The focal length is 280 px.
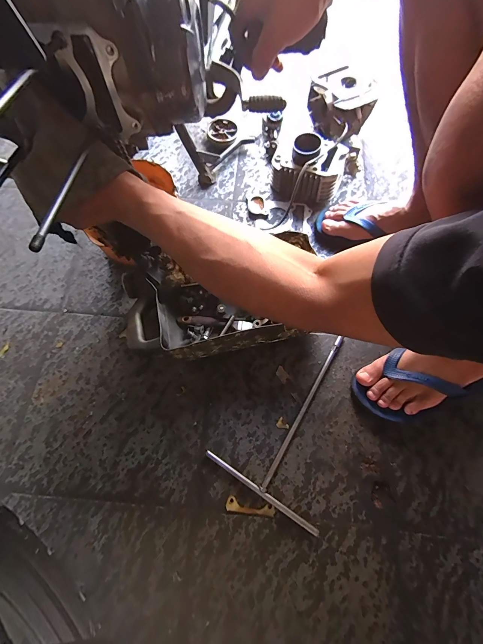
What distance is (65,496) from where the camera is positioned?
16.52 inches

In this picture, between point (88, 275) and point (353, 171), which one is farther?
point (353, 171)

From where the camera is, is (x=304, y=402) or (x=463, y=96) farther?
(x=304, y=402)

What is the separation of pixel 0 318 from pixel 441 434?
803mm

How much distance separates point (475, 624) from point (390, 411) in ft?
0.914

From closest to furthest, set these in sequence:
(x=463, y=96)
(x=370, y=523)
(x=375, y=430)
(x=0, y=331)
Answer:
(x=463, y=96) → (x=370, y=523) → (x=375, y=430) → (x=0, y=331)

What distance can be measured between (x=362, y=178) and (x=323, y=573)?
2.463ft

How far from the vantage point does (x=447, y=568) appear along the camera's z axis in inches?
14.68

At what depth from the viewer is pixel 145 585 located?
1.233ft

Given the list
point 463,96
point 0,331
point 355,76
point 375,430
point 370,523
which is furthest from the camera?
point 355,76

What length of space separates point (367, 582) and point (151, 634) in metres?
0.296

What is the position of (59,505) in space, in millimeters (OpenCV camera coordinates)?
(-273, 278, 416)

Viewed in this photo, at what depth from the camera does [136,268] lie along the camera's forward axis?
479 mm

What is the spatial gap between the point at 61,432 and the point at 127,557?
214 mm

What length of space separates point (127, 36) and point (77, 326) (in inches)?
16.90

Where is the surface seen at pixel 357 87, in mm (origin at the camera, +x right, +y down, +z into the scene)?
(254, -508, 610)

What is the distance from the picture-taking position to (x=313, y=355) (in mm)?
498

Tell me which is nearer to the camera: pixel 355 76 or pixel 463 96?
pixel 463 96

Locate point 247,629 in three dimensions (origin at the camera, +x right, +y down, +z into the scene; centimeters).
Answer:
(0.9, 40.5, 35.3)

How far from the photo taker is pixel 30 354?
50.5 cm

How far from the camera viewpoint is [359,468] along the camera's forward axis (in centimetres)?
42.5

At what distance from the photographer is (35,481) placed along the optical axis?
0.428 meters

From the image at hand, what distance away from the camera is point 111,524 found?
15.93 inches
